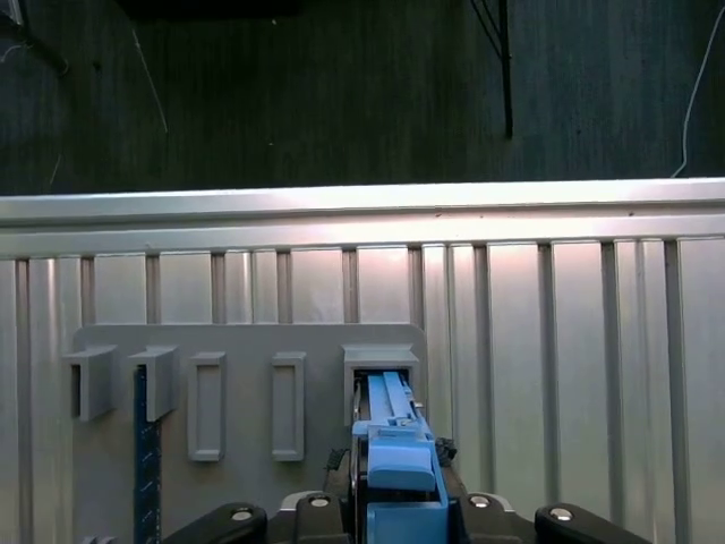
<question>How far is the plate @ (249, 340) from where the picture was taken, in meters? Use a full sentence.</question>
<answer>The plate @ (249, 340) lies at roughly 0.261 m from the camera.</answer>
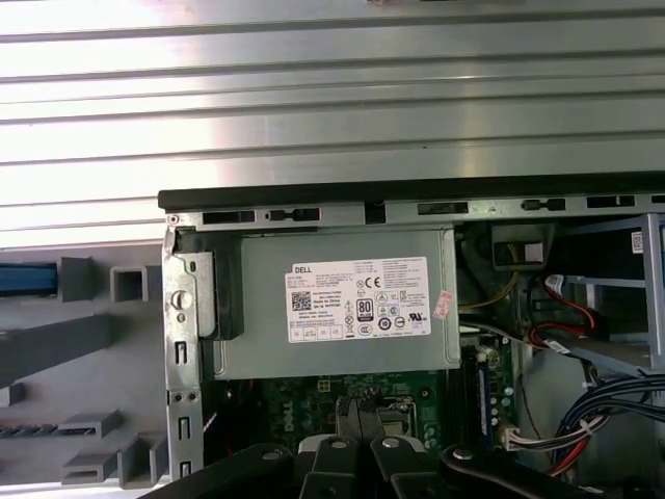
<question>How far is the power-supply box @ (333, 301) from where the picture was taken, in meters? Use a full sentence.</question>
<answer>The power-supply box @ (333, 301) lies at roughly 0.221 m from the camera.</answer>
